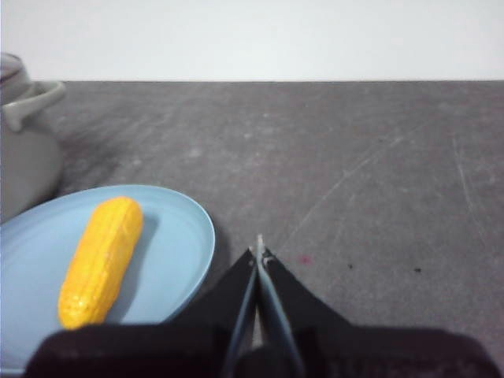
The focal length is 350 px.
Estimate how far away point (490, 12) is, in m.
0.614
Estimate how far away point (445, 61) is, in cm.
67.0
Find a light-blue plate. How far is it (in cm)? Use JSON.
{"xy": [168, 267], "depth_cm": 29.4}
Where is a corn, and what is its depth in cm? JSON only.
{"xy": [91, 285], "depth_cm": 23.9}
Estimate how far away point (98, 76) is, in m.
0.793
